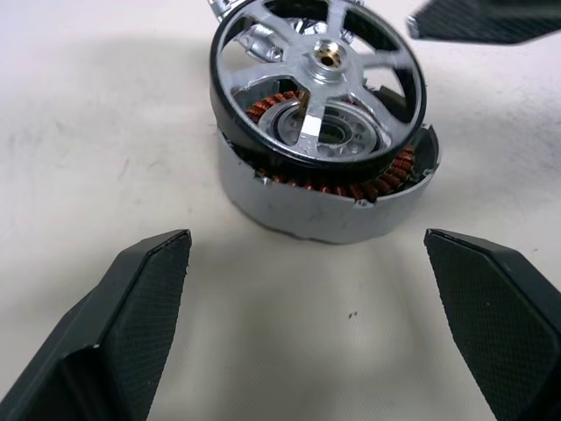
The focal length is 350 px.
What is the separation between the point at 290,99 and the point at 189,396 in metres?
0.12

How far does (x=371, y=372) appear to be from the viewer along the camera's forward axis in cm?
10.3

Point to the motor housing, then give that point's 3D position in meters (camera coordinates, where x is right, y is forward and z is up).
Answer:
(327, 208), at (0.016, 0.115, 0.001)

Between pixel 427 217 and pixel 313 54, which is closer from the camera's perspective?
pixel 313 54

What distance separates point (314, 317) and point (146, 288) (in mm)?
62

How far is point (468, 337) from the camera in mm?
81

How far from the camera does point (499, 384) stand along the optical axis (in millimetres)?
71

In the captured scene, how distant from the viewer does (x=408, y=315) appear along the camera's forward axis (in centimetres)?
11.7

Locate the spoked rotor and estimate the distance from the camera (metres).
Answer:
(317, 82), 0.127 metres

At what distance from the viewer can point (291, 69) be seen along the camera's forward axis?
12.9cm

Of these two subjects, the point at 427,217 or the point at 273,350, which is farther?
the point at 427,217

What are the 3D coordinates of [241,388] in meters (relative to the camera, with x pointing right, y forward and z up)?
(-0.011, 0.098, -0.051)

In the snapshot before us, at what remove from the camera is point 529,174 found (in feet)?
0.57

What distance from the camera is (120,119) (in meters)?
0.17

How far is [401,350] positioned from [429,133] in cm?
8.7

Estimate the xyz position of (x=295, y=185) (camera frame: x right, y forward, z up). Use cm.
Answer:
(0.5, 11.9, 0.9)

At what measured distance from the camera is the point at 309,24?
5.69 inches

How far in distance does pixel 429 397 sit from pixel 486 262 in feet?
0.16

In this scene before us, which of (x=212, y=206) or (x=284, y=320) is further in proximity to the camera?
(x=212, y=206)
